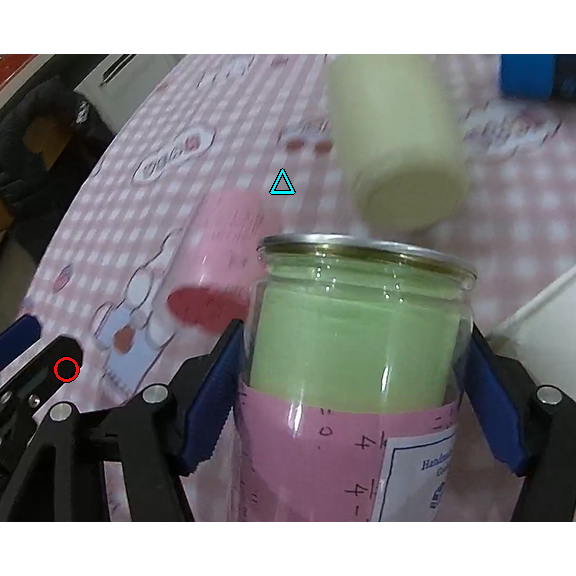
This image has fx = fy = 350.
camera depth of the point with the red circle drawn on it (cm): 14.5
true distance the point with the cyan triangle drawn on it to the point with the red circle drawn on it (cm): 19.3
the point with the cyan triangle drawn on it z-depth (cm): 25.4
